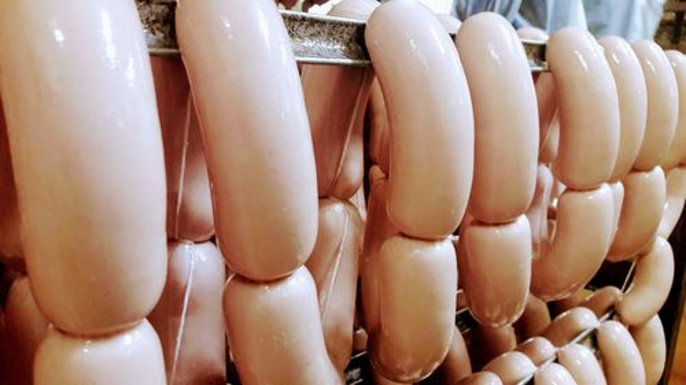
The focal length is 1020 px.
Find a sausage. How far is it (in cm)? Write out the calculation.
Pixel: (498, 117)
Edge pixels: (490, 13), (506, 221)
Size in the image = sqrt((506 - 490)**2 + (221 - 13)**2) = 209 px
Actual size ~ 11.0 cm
Distance from the camera = focal length * actual size / size in the image = 1020 * 11.0 / 209 = 53.7 cm
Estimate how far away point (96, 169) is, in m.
0.396
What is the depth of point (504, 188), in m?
0.544
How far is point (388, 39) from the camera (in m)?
0.493
